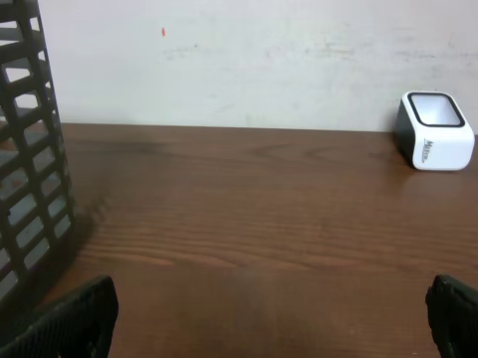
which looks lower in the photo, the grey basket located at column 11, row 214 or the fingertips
The fingertips are lower in the photo.
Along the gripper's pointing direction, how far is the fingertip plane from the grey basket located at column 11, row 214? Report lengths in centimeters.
Looking down the gripper's axis, the fingertips are behind the grey basket located at column 11, row 214 by 12.3 cm.
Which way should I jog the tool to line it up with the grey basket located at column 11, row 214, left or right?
To center on the grey basket located at column 11, row 214, the arm must translate left.
